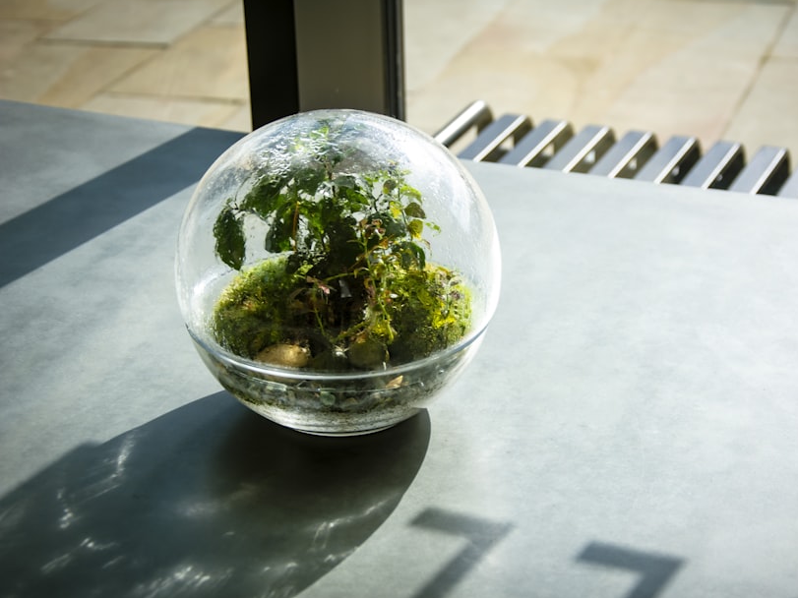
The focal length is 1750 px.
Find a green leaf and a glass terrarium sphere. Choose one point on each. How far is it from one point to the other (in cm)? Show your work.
Green leaf: at (229, 238), depth ~ 114.7 cm
Glass terrarium sphere: at (336, 269), depth ~ 112.2 cm
Gap across the image ~ 7.5 cm
Depth gap = 114.7 - 112.2 = 2.5 cm
Straight-line distance = sqrt(gap across the image**2 + depth gap**2) = sqrt(7.5**2 + 2.5**2) = 7.9 cm
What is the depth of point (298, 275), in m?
1.126
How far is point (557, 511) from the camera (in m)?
1.163
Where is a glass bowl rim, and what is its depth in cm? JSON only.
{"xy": [336, 376], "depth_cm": 112.6}
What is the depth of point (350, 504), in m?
1.169
